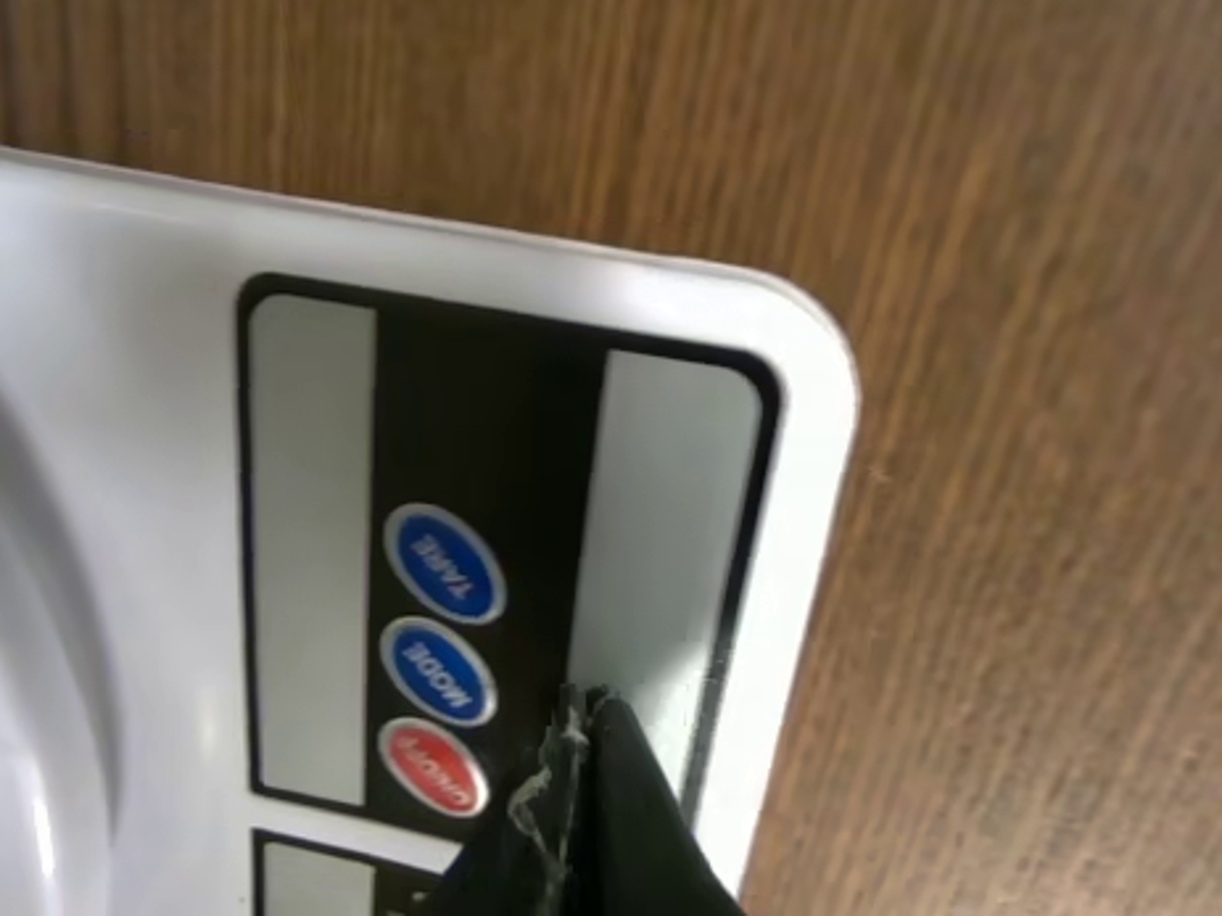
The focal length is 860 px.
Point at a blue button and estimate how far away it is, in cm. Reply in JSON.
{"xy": [439, 674], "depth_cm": 9.8}
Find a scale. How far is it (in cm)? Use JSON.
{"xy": [259, 476], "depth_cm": 9.4}
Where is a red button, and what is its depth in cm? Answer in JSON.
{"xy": [428, 758], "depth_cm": 10.3}
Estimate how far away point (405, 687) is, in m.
0.100
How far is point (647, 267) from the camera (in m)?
0.081
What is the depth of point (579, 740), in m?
0.086
